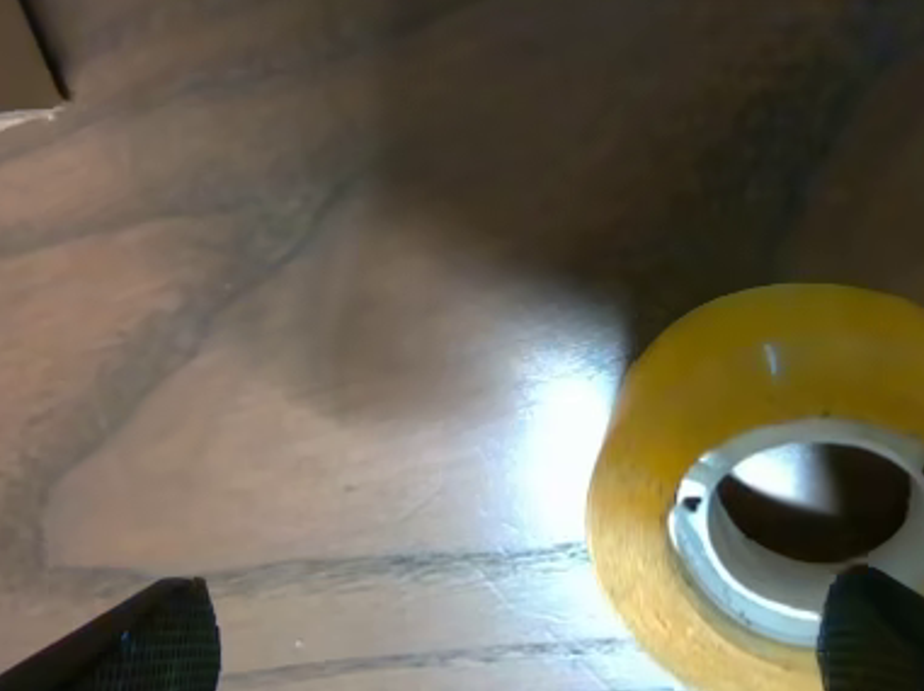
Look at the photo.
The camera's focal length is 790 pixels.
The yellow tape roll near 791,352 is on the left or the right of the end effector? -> The yellow tape roll near 791,352? right.
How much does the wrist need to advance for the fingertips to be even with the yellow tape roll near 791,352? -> 0.5 cm along the approach axis.
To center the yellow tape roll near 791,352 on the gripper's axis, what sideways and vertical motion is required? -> The gripper should go 3.0 cm to the right and 3.5 cm up.
